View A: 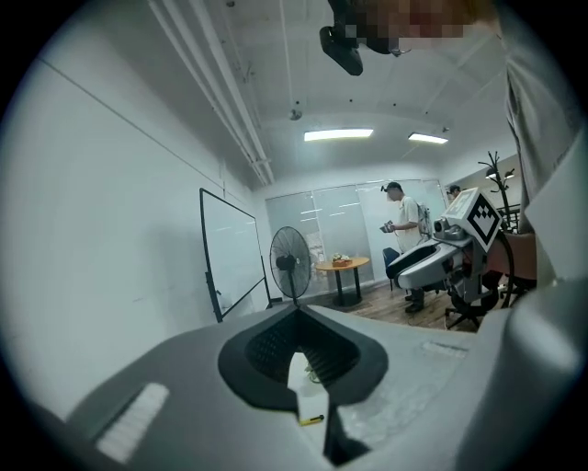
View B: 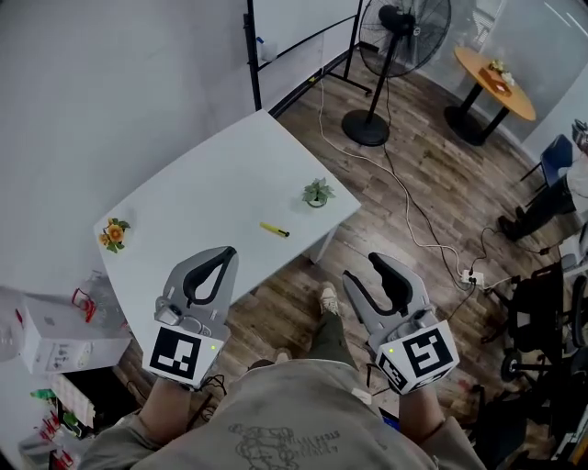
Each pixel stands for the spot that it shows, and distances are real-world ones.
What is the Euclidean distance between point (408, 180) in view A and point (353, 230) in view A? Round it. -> 2.1 m
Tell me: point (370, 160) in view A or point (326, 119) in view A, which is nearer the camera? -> Point (326, 119) in view A
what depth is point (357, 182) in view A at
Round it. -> 3.0 m
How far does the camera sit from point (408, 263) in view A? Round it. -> 0.2 m
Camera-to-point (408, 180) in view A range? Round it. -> 2.9 m
